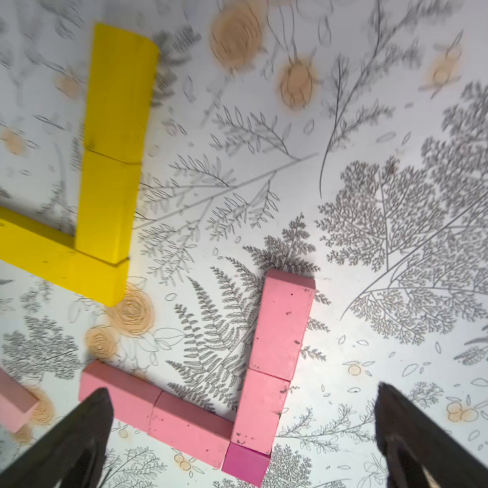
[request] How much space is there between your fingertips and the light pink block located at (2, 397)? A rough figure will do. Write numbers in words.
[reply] Twenty-seven centimetres.
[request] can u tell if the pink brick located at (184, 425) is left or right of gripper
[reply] Left.
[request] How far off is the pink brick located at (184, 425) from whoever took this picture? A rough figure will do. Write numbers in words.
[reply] Twenty centimetres.
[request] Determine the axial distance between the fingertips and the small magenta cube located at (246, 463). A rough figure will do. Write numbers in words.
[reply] Five centimetres.
